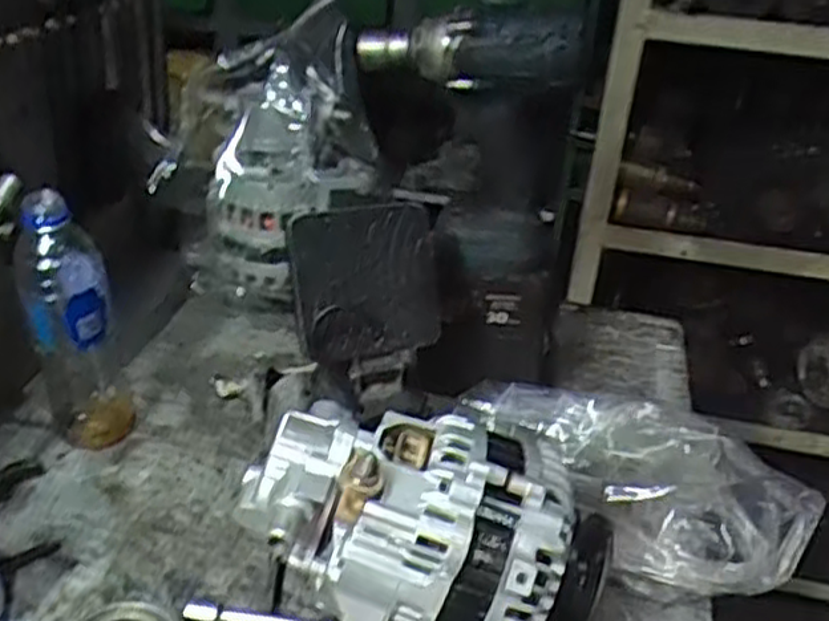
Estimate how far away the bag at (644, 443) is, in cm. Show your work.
Endpoints: (479, 384), (788, 579)
Physical size ≈ 27.6 cm
Apparent size = √((788 - 479)² + (579 - 384)²) = 365 px
Focal length ≈ 880 px
Distance = focal length · physical size / apparent size = 880 · 27.6 / 365 = 66.5 cm
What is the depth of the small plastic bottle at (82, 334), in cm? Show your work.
Endpoints: (34, 190), (107, 448)
Physical size ≈ 20.4 cm
Apparent size = √((107 - 34)² + (448 - 190)²) = 268 px
Distance = focal length · physical size / apparent size = 880 · 20.4 / 268 = 67.0 cm
